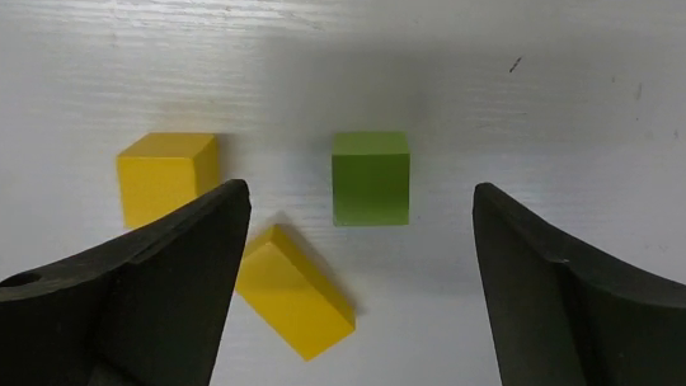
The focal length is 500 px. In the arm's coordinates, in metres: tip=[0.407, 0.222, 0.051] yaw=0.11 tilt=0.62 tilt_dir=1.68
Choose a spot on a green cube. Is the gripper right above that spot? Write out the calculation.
Green cube: pixel (371, 159)
Going straight down, the gripper lands at: (360, 182)
Offset right in the picture ~ 0.004 m
Offset up in the picture ~ 0.008 m
Picture right, in the arm's axes = (cos(yaw), sin(yaw)) = (cos(0.11), sin(0.11)) = (0.994, 0.110)
Picture up, in the arm's axes = (-sin(yaw), cos(yaw)) = (-0.110, 0.994)
Move = offset right * picture right + offset up * picture up = 0.004 * (0.994, 0.110) + 0.008 * (-0.110, 0.994) = (0.003, 0.008) m
Target = tip + move = (0.407, 0.222) + (0.003, 0.008) = (0.410, 0.230) m
Length of the move = sqrt(0.003**2 + 0.008**2) = 0.009 m
Lined up (within 0.02 m)? 0.009 < 0.02, so yes
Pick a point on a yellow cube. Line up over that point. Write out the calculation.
Yellow cube: pixel (168, 170)
Going straight down, the gripper lands at: (360, 182)
Offset right in the picture ~ -0.060 m
Offset up in the picture ~ 0.004 m
Picture right, in the arm's axes = (cos(yaw), sin(yaw)) = (cos(0.11), sin(0.11)) = (0.994, 0.110)
Picture up, in the arm's axes = (-sin(yaw), cos(yaw)) = (-0.110, 0.994)
Move = offset right * picture right + offset up * picture up = -0.060 * (0.994, 0.110) + 0.004 * (-0.110, 0.994) = (-0.060, -0.003) m
Target = tip + move = (0.407, 0.222) + (-0.060, -0.003) = (0.347, 0.219) m
Length of the move = sqrt((-0.060)**2 + (-0.003)**2) = 0.060 m
Already lined up (within 0.02 m)? 0.060 >= 0.02, so no
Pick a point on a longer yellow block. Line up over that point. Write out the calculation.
Longer yellow block: pixel (281, 282)
Going straight down, the gripper lands at: (360, 182)
Offset right in the picture ~ -0.029 m
Offset up in the picture ~ -0.045 m
Picture right, in the arm's axes = (cos(yaw), sin(yaw)) = (cos(0.11), sin(0.11)) = (0.994, 0.110)
Picture up, in the arm's axes = (-sin(yaw), cos(yaw)) = (-0.110, 0.994)
Move = offset right * picture right + offset up * picture up = -0.029 * (0.994, 0.110) + (-0.045) * (-0.110, 0.994) = (-0.024, -0.048) m
Target = tip + move = (0.407, 0.222) + (-0.024, -0.048) = (0.383, 0.174) m
Length of the move = sqrt((-0.024)**2 + (-0.048)**2) = 0.054 m
Already lined up (within 0.02 m)? 0.054 >= 0.02, so no
